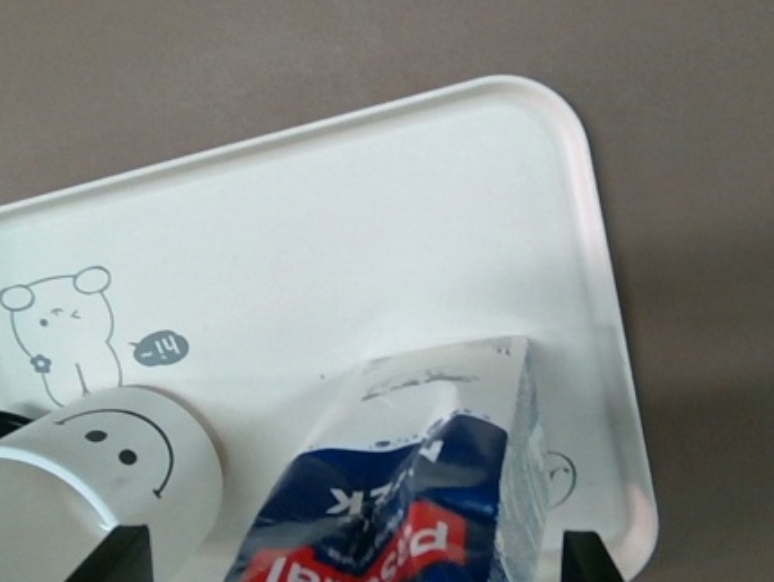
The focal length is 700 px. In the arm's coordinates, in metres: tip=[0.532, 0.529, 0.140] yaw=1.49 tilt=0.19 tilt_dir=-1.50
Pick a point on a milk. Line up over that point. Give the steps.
Milk: pixel (389, 545)
Spot straight below the gripper: (363, 548)
Offset right in the image: about 0.010 m
Offset up in the image: about 0.011 m
Image right, in the arm's axes = (cos(yaw), sin(yaw)) = (cos(1.49), sin(1.49)) = (0.081, 0.997)
Image up, in the arm's axes = (-sin(yaw), cos(yaw)) = (-0.997, 0.081)
Move = offset right * image right + offset up * image up = 0.010 * (0.081, 0.997) + 0.011 * (-0.997, 0.081) = (-0.010, 0.011) m
New position = tip + move = (0.532, 0.529) + (-0.010, 0.011) = (0.522, 0.540) m
Distance to move = sqrt((-0.010)^2 + 0.011^2) = 0.015 m
Already lined up (within 0.02 m)? 0.015 < 0.02, so yes
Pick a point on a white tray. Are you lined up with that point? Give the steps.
White tray: pixel (369, 220)
Spot straight below the gripper: (363, 548)
Offset right in the image: about -0.030 m
Offset up in the image: about 0.072 m
Image right, in the arm's axes = (cos(yaw), sin(yaw)) = (cos(1.49), sin(1.49)) = (0.081, 0.997)
Image up, in the arm's axes = (-sin(yaw), cos(yaw)) = (-0.997, 0.081)
Move = offset right * image right + offset up * image up = -0.030 * (0.081, 0.997) + 0.072 * (-0.997, 0.081) = (-0.074, -0.024) m
New position = tip + move = (0.532, 0.529) + (-0.074, -0.024) = (0.458, 0.505) m
Distance to move = sqrt((-0.074)^2 + (-0.024)^2) = 0.078 m
Lined up (within 0.02 m)? 0.078 >= 0.02, so no
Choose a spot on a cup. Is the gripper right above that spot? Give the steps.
Cup: pixel (45, 509)
Spot straight below the gripper: (363, 548)
Offset right in the image: about -0.180 m
Offset up in the image: about -0.057 m (measured parallel to the ground, though from here the point appears above the landing spot)
Image right, in the arm's axes = (cos(yaw), sin(yaw)) = (cos(1.49), sin(1.49)) = (0.081, 0.997)
Image up, in the arm's axes = (-sin(yaw), cos(yaw)) = (-0.997, 0.081)
Move = offset right * image right + offset up * image up = -0.180 * (0.081, 0.997) + (-0.057) * (-0.997, 0.081) = (0.042, -0.184) m
New position = tip + move = (0.532, 0.529) + (0.042, -0.184) = (0.574, 0.345) m
Distance to move = sqrt(0.042^2 + (-0.184)^2) = 0.189 m
Lined up (within 0.02 m)? 0.189 >= 0.02, so no
